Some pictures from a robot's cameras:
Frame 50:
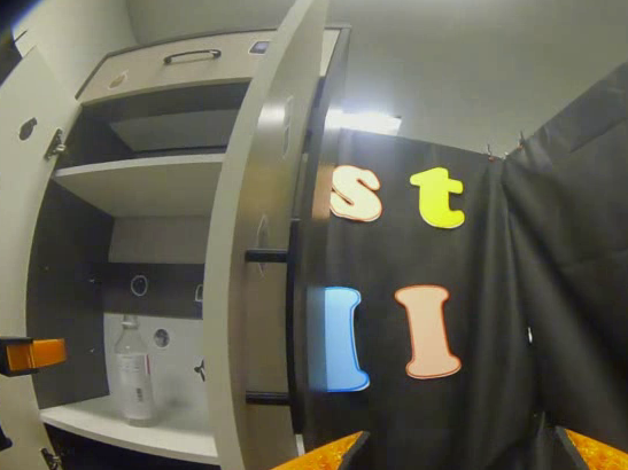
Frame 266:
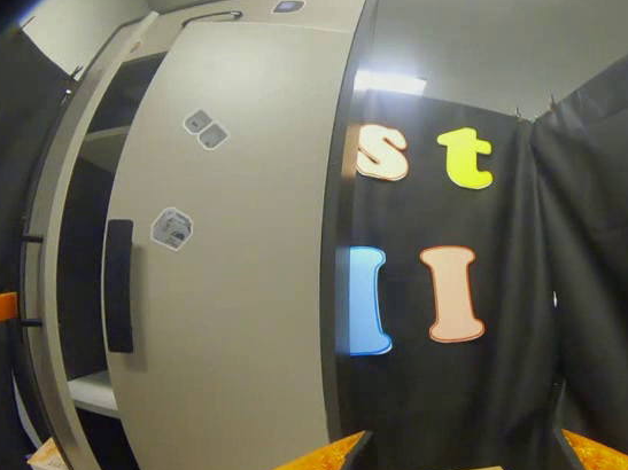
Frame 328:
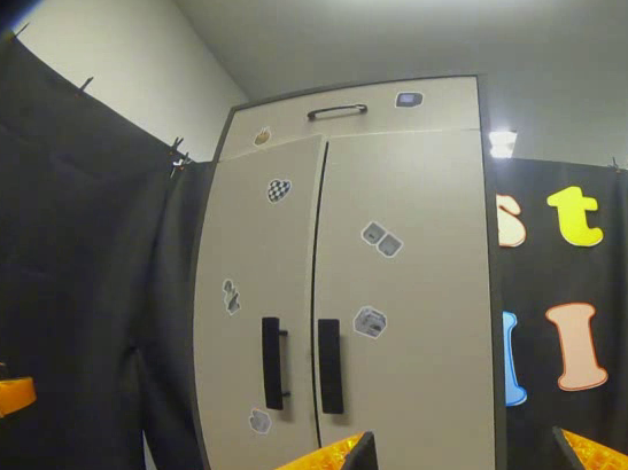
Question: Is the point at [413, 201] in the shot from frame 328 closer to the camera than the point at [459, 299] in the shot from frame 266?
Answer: yes

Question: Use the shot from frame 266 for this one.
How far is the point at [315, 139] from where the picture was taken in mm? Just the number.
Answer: 400

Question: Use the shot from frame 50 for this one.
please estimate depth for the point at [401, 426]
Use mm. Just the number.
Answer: 840

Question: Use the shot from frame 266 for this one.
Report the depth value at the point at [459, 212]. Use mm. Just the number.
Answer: 1025

